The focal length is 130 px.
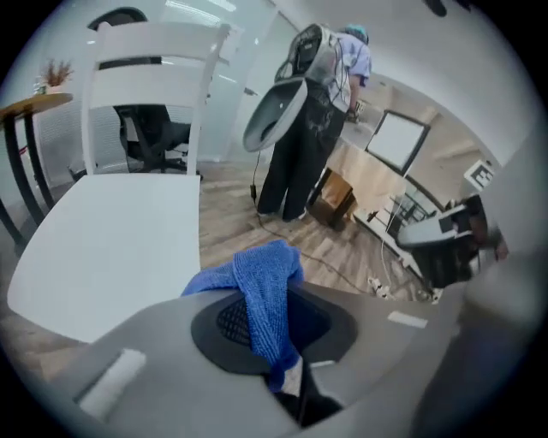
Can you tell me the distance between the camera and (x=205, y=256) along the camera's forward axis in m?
0.626

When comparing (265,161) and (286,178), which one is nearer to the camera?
(286,178)

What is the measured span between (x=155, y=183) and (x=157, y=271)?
246 mm

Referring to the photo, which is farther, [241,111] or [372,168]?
[241,111]

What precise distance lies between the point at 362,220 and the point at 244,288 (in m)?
2.222

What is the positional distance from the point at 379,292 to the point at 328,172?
1.282 meters

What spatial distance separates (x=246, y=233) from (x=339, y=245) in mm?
872

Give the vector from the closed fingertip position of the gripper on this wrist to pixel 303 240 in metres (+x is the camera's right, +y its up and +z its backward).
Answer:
(0.263, -0.138, -0.881)

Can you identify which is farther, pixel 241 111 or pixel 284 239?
pixel 241 111

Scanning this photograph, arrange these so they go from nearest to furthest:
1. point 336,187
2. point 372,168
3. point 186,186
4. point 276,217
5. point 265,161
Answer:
point 186,186, point 372,168, point 276,217, point 336,187, point 265,161

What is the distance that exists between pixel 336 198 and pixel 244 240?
1615mm

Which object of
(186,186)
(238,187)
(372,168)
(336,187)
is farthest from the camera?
(336,187)

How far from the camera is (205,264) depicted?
0.592 m

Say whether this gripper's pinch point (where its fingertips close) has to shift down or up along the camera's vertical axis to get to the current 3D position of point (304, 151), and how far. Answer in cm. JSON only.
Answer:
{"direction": "up", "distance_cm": 45.1}

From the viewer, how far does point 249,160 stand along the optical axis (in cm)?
212.7

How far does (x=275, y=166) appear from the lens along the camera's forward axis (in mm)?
845

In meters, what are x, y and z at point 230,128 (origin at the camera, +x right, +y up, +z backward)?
(-0.523, 1.204, -1.527)

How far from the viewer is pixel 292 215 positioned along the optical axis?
3.444ft

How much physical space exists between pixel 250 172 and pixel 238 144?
0.520 metres

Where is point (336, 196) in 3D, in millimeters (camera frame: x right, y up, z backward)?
(1024, 308, -1808)

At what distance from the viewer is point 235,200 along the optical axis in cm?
110.3

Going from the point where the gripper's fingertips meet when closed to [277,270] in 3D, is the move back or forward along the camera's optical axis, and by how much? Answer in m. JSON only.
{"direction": "back", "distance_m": 0.021}

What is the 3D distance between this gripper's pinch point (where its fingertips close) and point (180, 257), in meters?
0.148

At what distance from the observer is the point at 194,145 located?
0.297 meters

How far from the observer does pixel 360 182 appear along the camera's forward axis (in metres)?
0.794

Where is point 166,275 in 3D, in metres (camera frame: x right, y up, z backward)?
(-0.136, -0.079, -0.136)

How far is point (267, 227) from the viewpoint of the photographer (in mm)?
970
